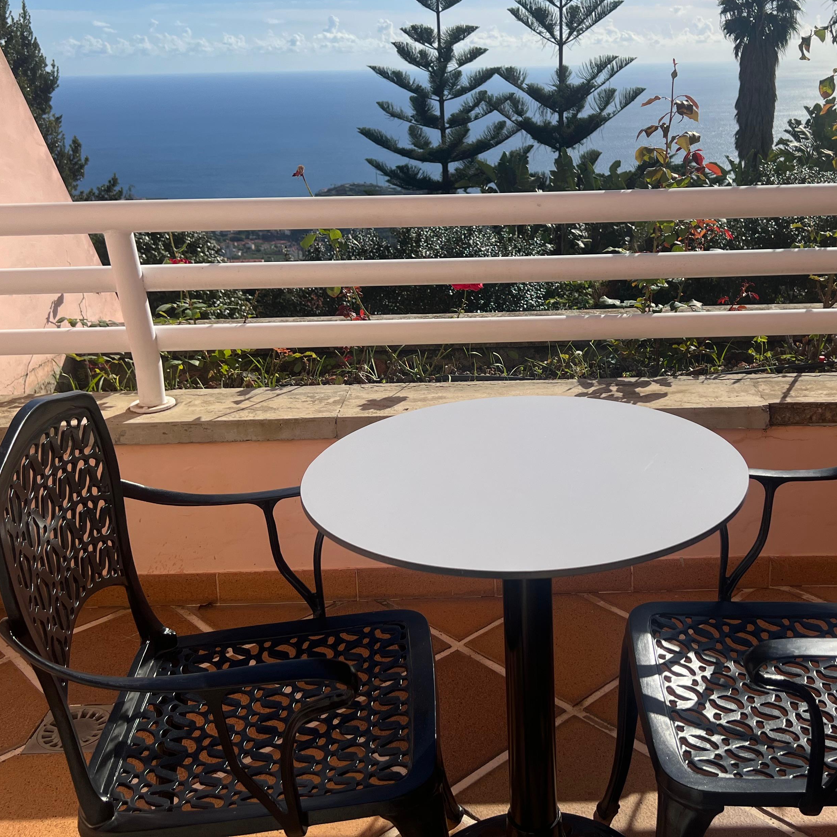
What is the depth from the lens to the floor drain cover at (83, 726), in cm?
161.9
